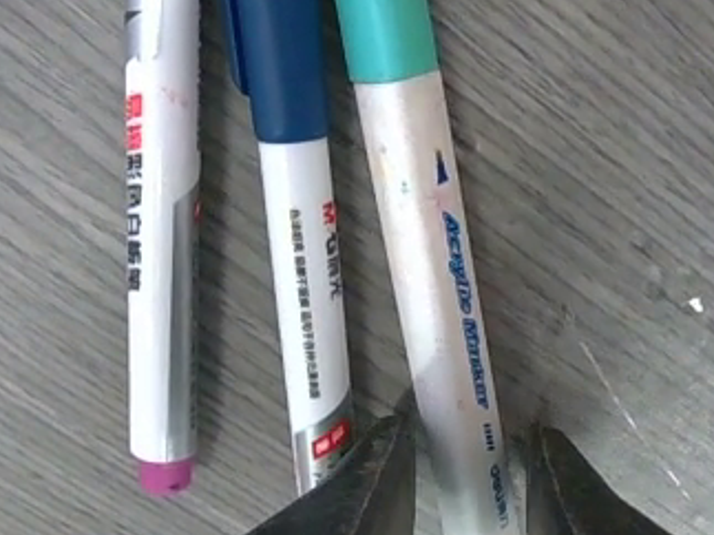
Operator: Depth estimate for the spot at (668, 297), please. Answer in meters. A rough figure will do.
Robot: 0.14 m.
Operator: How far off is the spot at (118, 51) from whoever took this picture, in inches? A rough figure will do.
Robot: 5 in.
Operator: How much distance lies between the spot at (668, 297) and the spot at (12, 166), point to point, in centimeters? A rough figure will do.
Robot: 11 cm.
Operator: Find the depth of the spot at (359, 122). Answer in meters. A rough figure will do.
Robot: 0.13 m.
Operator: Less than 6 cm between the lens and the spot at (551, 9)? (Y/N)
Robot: N.
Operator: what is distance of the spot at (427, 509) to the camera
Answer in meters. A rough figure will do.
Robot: 0.15 m.
